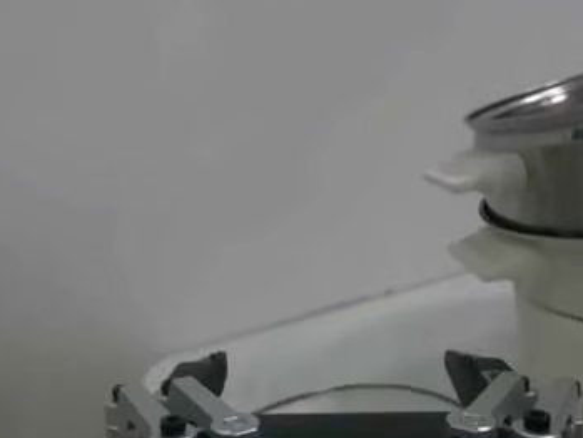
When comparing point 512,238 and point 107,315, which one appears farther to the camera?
point 107,315

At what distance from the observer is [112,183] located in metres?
0.69

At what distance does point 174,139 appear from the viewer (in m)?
0.69

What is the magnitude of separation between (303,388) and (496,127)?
0.32 m

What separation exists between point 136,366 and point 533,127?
0.61m

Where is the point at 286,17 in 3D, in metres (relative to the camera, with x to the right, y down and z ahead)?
(-0.006, -0.238, 0.657)

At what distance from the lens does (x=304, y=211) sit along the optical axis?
70.3 cm

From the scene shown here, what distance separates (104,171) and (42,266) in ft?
0.50

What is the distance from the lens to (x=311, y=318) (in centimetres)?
71.9

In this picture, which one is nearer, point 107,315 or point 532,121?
point 532,121

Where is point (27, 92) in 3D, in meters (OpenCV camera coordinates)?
(-0.318, -0.152, 0.674)

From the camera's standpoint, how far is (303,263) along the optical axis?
0.72 m

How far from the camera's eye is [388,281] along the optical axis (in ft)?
2.36

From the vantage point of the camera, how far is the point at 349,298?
2.380 feet

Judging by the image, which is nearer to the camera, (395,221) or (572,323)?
(572,323)

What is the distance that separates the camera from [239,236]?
710 mm

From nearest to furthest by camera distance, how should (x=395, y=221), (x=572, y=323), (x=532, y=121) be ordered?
(x=532, y=121) < (x=572, y=323) < (x=395, y=221)

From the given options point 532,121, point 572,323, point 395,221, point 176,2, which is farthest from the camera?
point 395,221

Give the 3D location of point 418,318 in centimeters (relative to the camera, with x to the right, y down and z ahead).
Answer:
(14.5, 11.4, 62.1)

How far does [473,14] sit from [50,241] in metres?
0.60

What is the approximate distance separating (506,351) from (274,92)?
394 mm

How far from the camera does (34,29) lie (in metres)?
0.66

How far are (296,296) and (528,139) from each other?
1.493 feet
